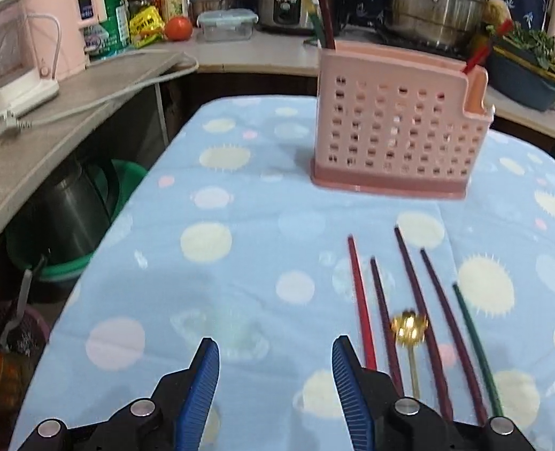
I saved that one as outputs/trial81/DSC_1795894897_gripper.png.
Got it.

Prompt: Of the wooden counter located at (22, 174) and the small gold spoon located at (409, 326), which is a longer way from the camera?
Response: The wooden counter

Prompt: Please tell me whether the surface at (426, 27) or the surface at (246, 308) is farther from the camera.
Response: The surface at (426, 27)

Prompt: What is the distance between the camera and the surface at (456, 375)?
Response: 0.192 metres

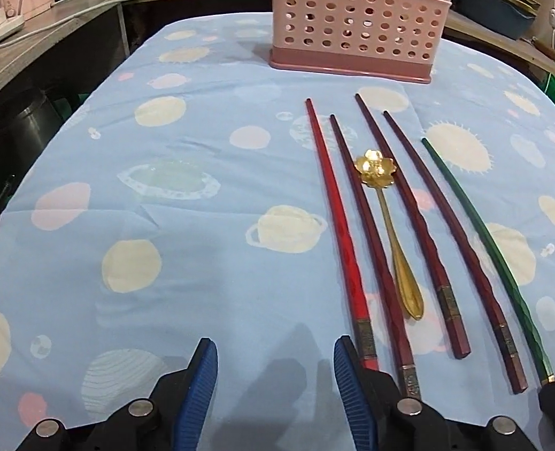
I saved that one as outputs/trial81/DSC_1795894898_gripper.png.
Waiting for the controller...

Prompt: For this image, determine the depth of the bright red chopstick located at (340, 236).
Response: 0.179 metres

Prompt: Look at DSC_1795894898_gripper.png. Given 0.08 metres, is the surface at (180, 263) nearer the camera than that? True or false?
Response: False

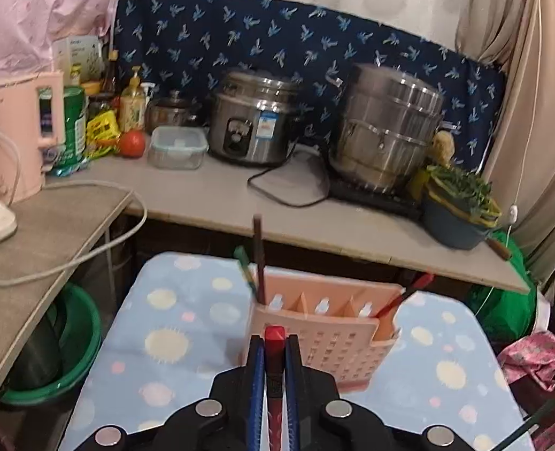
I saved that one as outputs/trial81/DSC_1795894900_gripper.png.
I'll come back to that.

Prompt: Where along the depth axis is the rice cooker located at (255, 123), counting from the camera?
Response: 0.840 metres

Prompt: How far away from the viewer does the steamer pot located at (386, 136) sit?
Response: 0.757 metres

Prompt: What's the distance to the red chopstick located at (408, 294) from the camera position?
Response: 0.314 metres

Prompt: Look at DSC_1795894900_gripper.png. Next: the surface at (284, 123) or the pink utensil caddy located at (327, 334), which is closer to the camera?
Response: The pink utensil caddy located at (327, 334)

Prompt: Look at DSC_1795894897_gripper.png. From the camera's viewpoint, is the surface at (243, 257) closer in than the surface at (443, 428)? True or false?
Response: False

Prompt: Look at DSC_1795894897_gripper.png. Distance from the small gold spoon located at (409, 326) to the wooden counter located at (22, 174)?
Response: 0.381 metres

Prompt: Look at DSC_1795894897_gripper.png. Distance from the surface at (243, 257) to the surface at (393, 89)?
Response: 0.199 metres

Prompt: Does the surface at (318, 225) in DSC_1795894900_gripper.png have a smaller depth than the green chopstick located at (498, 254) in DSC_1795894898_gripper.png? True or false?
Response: False

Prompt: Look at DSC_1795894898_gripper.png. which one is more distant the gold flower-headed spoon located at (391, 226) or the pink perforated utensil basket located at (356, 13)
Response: The pink perforated utensil basket

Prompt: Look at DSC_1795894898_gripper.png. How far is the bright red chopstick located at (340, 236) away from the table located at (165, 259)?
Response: 0.095 metres

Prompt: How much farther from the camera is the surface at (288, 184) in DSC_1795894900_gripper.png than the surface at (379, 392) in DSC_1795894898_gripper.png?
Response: 0.801 metres

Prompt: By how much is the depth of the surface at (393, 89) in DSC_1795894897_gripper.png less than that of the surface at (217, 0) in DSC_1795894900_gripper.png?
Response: 0.638 metres

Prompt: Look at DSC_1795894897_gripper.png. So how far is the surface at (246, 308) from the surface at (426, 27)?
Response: 0.790 metres

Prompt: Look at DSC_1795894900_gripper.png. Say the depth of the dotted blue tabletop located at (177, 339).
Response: 0.427 metres

